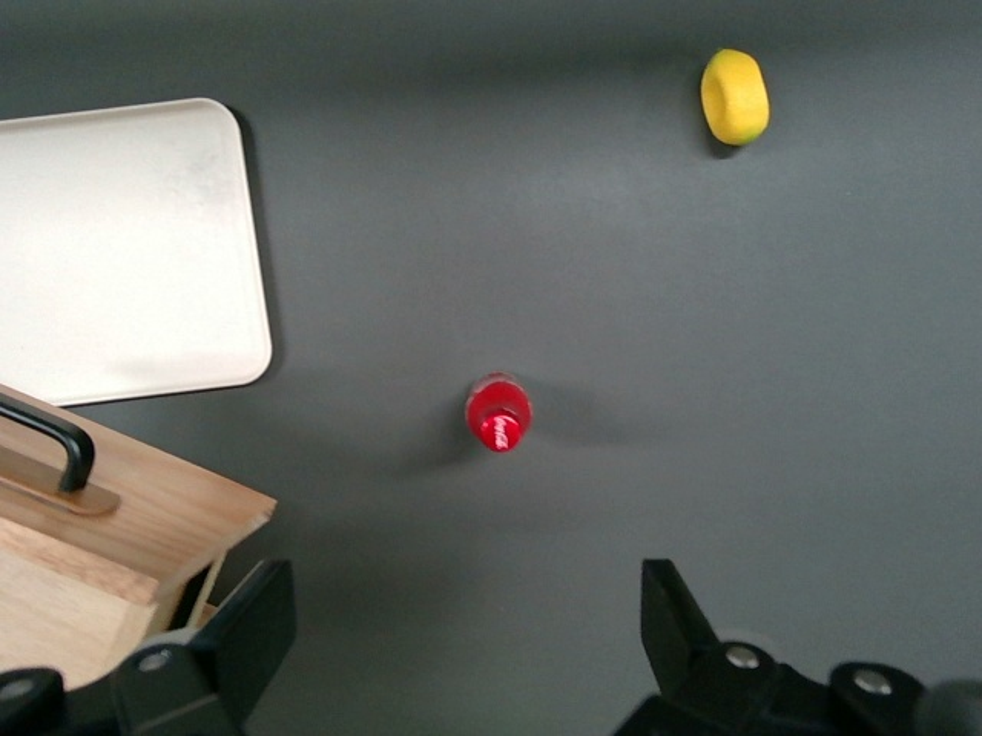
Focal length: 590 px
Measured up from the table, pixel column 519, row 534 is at 0 millimeters.
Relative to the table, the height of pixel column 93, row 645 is 280 millimeters.
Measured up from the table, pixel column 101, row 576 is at 315 millimeters.
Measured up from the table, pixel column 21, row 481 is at 284 millimeters.
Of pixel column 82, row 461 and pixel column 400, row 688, pixel column 400, row 688 is lower.
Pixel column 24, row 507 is 302 millimeters above the table.
